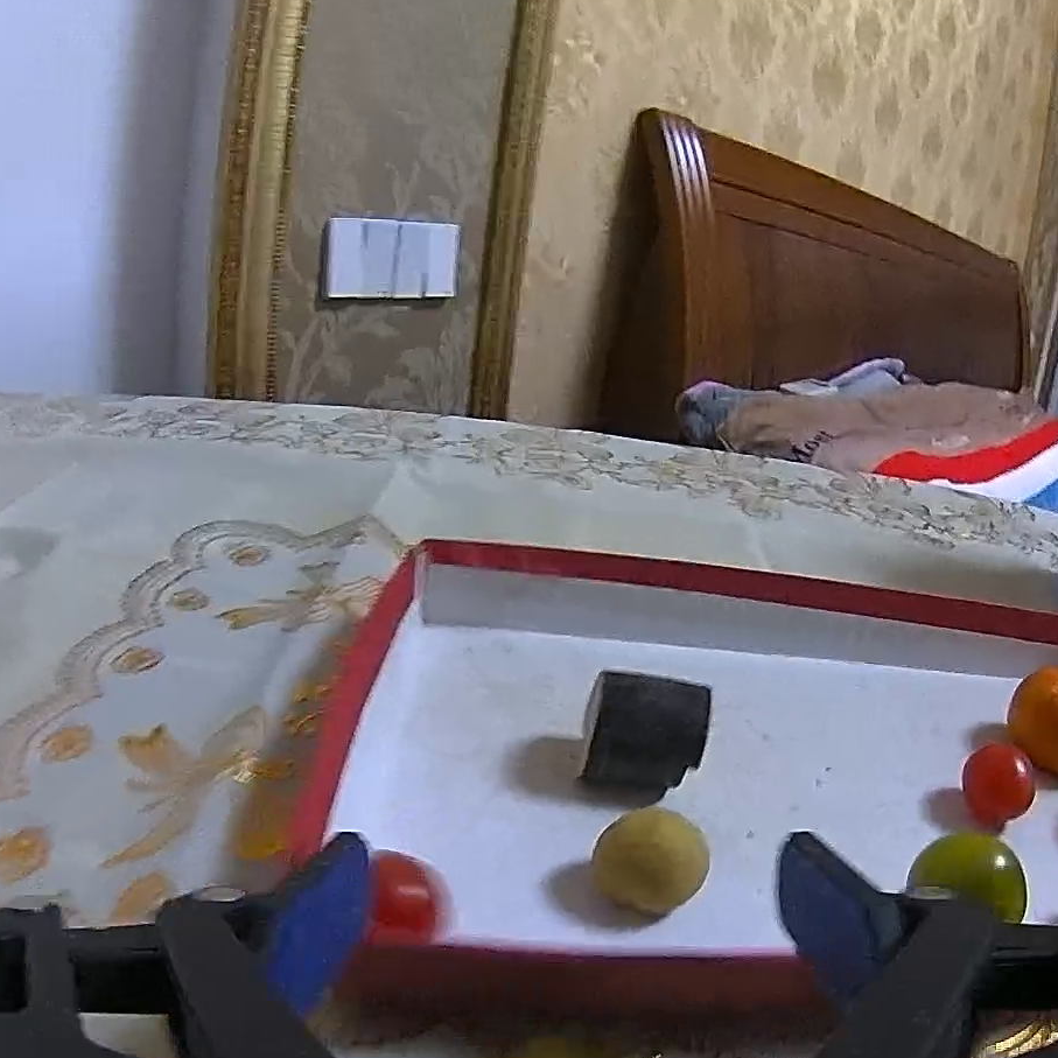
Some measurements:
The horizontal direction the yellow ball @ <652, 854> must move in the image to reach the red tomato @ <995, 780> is right.
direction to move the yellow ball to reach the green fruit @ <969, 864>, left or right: right
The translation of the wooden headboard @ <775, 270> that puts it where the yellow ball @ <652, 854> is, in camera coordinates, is 308 mm to the left, 658 mm down and 1111 mm back.
